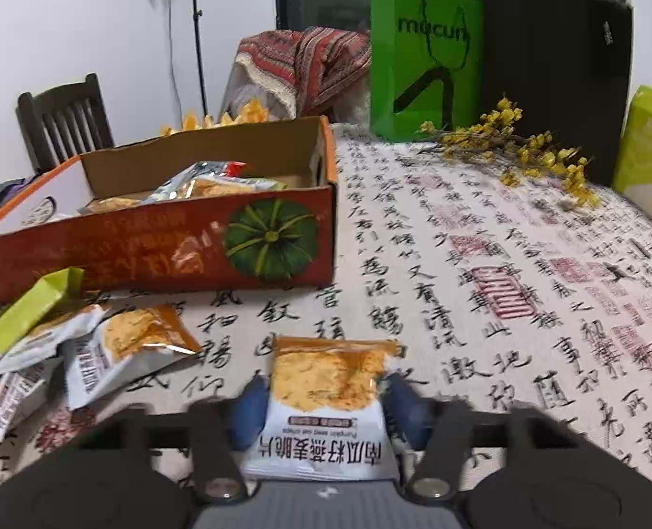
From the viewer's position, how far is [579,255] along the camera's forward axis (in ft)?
0.880

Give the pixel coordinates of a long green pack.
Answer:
(6, 328)

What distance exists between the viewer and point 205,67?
4.912 feet

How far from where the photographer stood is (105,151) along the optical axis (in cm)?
37.7

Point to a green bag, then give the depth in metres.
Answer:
(423, 55), 0.472 metres

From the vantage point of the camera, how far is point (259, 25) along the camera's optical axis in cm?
154.2

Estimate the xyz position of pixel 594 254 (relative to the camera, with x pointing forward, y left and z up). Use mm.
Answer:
(269, -255, 17)

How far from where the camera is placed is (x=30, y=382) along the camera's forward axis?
13.6 centimetres

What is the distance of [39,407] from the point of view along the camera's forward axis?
14.7 centimetres

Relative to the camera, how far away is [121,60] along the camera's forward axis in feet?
3.750

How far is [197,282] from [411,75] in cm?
46.1

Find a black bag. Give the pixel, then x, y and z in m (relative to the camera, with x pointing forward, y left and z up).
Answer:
[552,70], at (0.405, -0.344, 0.311)

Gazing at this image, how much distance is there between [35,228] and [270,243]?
0.572ft

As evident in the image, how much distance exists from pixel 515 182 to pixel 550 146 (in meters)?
0.144

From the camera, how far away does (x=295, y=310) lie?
0.709 ft

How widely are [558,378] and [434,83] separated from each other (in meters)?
0.497

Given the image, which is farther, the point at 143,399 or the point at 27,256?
the point at 27,256

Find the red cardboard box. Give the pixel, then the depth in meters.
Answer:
(136, 251), 0.210 meters

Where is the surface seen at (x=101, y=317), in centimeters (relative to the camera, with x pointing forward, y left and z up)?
(19.3, 14.4, -3.1)

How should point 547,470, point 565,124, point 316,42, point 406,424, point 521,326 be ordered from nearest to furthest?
point 547,470, point 406,424, point 521,326, point 565,124, point 316,42

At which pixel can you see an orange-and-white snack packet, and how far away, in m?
[327, 385], 0.125 m

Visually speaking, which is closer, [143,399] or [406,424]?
[406,424]
